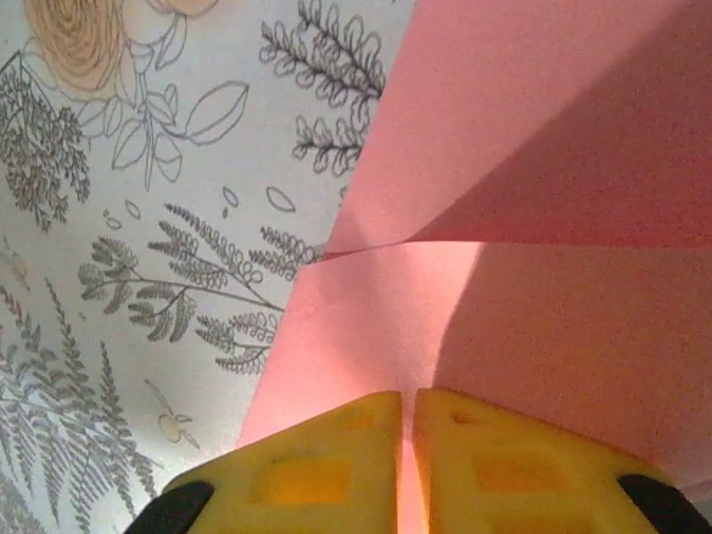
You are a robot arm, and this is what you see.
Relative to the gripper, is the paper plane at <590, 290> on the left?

no

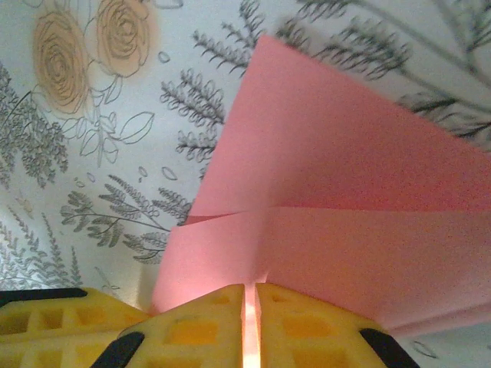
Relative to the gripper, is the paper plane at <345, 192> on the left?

no

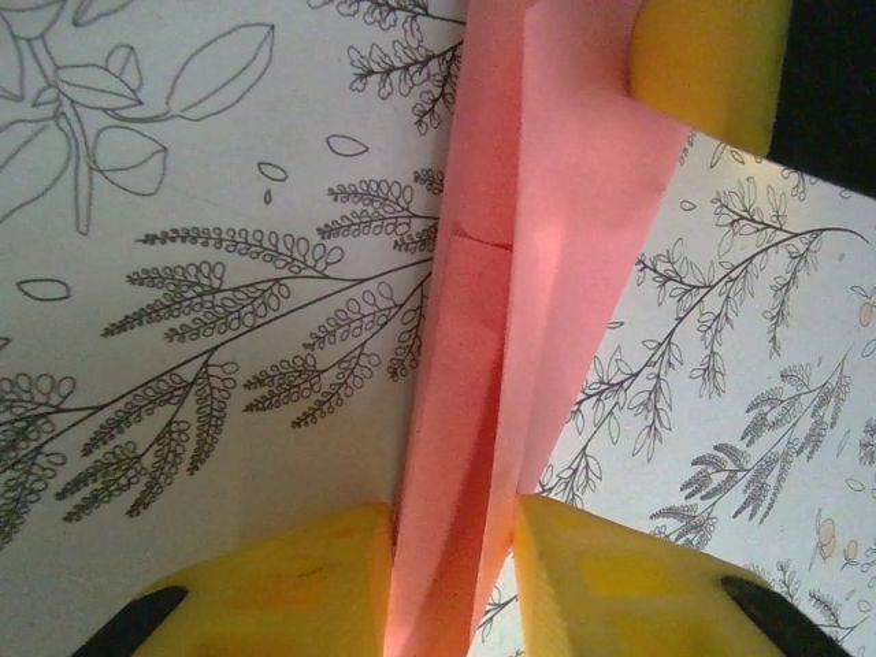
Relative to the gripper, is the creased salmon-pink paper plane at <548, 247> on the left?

no

